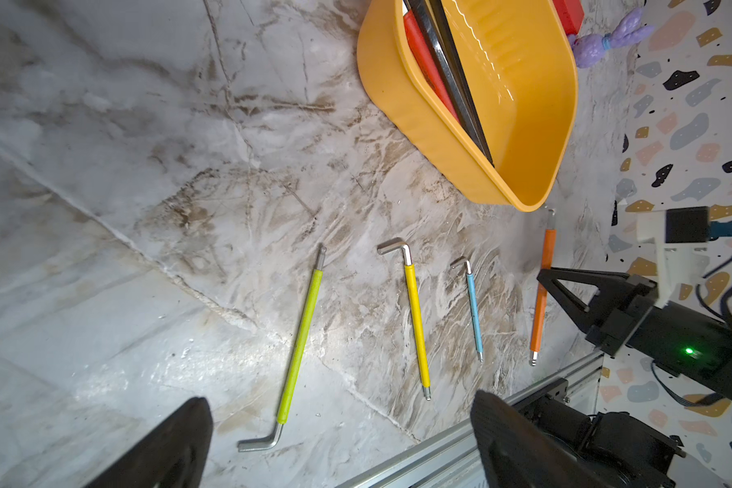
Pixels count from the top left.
> Quick one: gripper-relative move to the lime-green-sleeved hex key seen at 253,444, all three components in centimeters?
7.1 centimetres to the left, then 13.8 centimetres down, then 6.9 centimetres forward.
